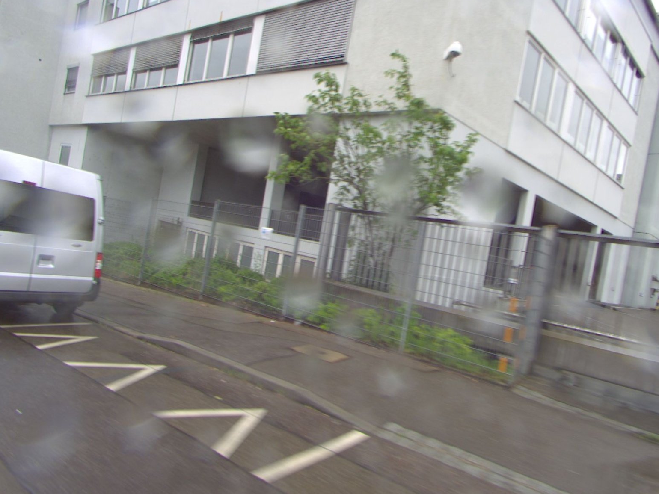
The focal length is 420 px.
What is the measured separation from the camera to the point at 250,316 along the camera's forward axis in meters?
8.47

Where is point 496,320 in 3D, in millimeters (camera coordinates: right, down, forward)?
(2646, 1120, 6471)

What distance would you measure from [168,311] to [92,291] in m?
1.54

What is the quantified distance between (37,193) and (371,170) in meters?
6.81

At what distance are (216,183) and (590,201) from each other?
17.6 m

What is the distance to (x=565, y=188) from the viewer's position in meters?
14.7

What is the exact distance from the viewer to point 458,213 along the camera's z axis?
10.7 meters

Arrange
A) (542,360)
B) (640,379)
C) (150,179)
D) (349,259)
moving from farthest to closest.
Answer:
1. (150,179)
2. (349,259)
3. (542,360)
4. (640,379)

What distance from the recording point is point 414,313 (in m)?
7.40

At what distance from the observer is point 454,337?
657 centimetres

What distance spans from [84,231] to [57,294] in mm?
965

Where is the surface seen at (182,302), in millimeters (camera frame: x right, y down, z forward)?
(-3122, 1153, 9348)

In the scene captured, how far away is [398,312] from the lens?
707 cm

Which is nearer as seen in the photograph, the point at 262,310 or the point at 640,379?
the point at 640,379

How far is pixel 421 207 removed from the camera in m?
9.46

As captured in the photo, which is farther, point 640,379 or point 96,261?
point 96,261

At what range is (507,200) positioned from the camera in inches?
776

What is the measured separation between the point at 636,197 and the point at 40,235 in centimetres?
2414

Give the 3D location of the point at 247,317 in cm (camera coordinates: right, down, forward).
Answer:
(-157, 132, 831)

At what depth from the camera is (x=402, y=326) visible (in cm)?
695

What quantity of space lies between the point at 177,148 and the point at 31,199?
18.2 meters

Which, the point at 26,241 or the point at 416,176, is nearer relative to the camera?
the point at 26,241

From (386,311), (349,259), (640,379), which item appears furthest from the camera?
(349,259)
